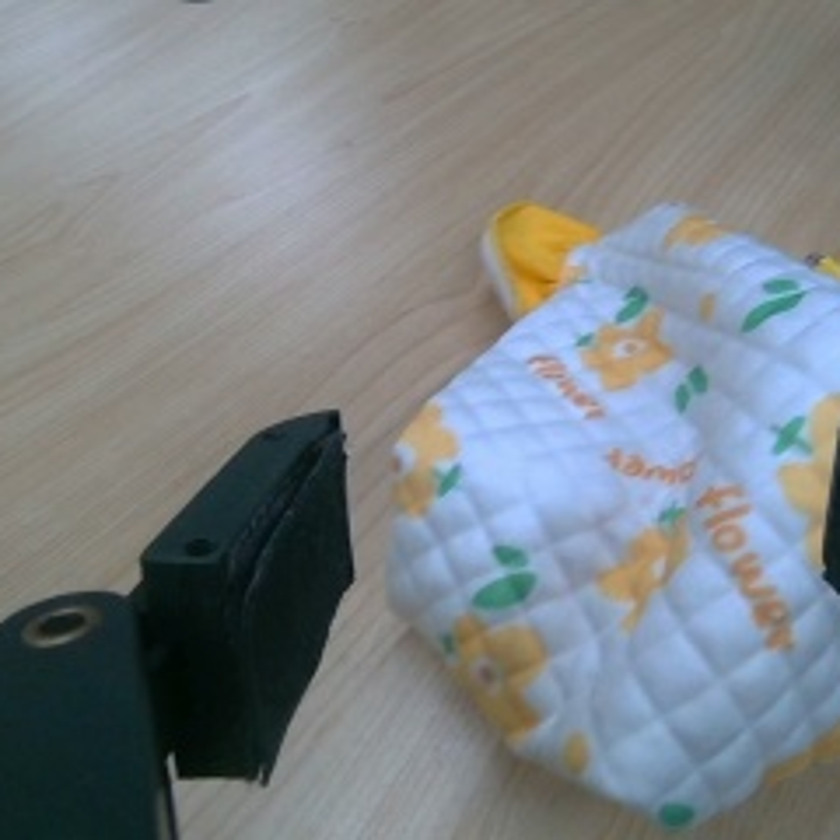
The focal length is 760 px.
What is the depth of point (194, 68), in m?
0.358
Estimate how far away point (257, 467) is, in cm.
8.5
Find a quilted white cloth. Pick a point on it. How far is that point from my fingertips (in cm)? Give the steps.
Where the fingertips would meet: pixel (576, 470), depth ≈ 11.4 cm
Quilted white cloth: pixel (663, 656), depth ≈ 13.5 cm
Ahead = object depth − fingertip depth = 13.5 − 11.4 = 2.1 cm
Right of the fingertips ≈ 1.7 cm
Down from the fingertips ≈ 3.4 cm
Total distance = √(ahead² + right² + down²) = √(2.1² + 1.7² + 3.4²) = 4.3 cm
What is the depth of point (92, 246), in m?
0.286
